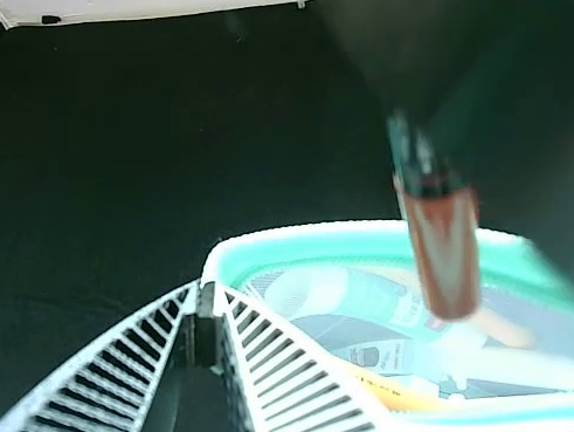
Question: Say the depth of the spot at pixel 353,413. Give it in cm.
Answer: approximately 9.5 cm

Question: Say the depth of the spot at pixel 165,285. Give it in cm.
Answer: approximately 35.2 cm

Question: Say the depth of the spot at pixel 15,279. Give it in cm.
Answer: approximately 37.6 cm

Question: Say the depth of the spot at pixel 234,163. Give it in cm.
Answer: approximately 38.1 cm

